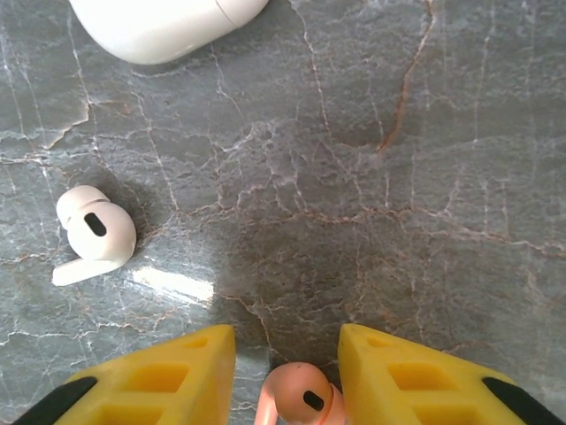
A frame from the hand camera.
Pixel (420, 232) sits 0.08 metres from the camera.
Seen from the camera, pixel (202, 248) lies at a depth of 0.09 metres.
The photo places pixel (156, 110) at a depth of 0.09 metres.
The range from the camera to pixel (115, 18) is 0.07 metres.
